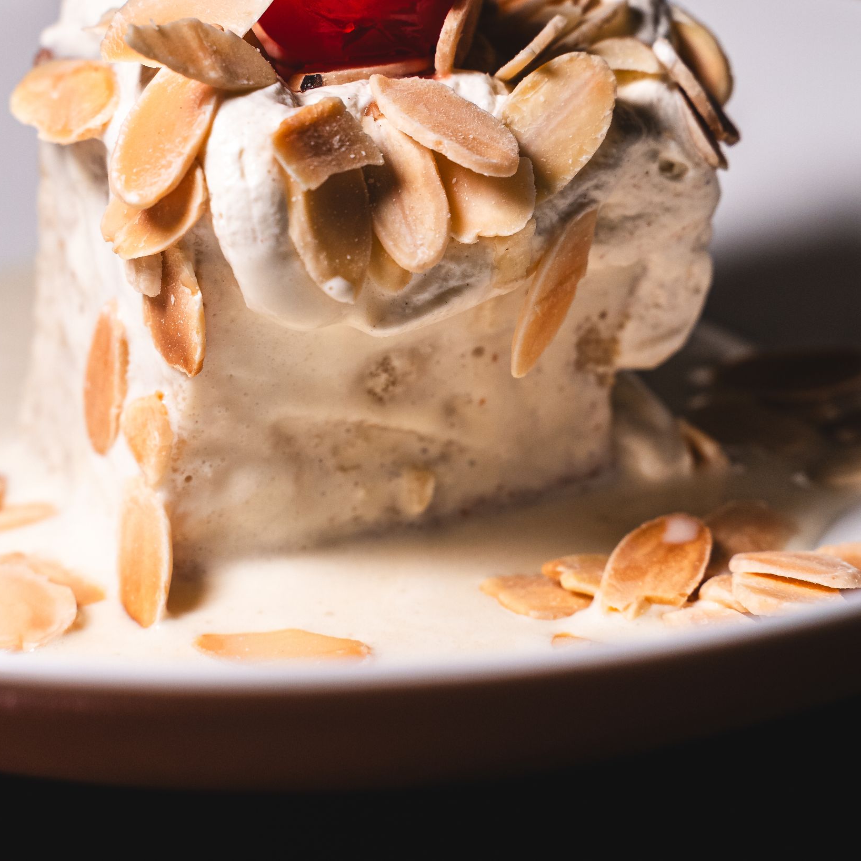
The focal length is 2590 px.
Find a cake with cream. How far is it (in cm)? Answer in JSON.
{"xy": [358, 218], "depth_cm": 25.2}
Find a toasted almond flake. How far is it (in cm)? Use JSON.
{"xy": [279, 646], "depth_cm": 25.8}
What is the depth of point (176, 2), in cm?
26.2
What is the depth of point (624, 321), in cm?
28.7
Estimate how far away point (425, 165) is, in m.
0.254
